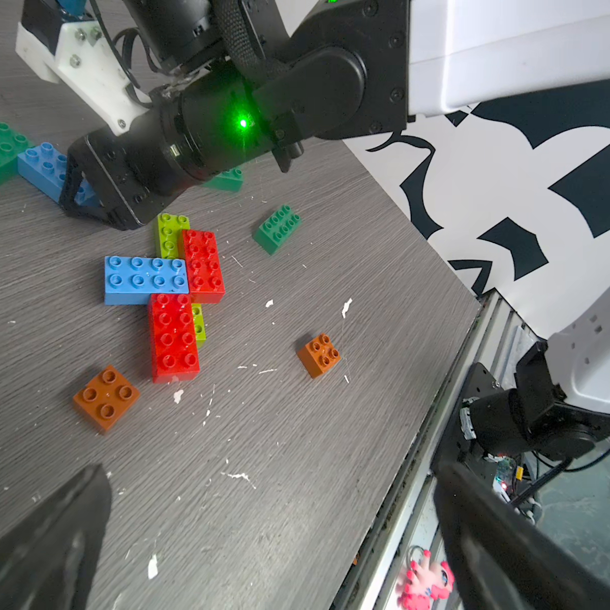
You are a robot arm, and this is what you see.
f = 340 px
Please work out how wide the red lego brick located at 171,308 is. (in centimetres) 3 cm
Depth reading at the orange-brown square brick located at 110,395, in centimetres? 24 cm
Estimate the actual length of the blue brick located at 136,276. (in centimetres) 6 cm
Okay, and how long is the red lego brick located at 171,308, in centimetres? 7 cm
How far does the camera sit from the red lego brick located at 171,308, in centimetres? 28 cm
